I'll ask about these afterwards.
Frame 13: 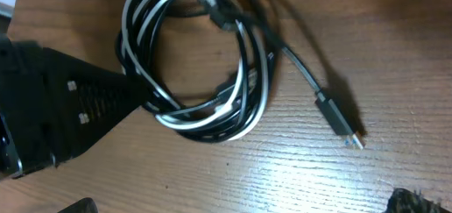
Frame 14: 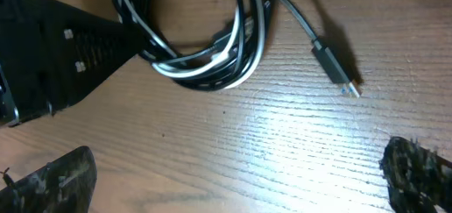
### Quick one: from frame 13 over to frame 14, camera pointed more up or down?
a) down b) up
a

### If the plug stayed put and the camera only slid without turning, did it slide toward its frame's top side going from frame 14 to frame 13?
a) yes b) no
a

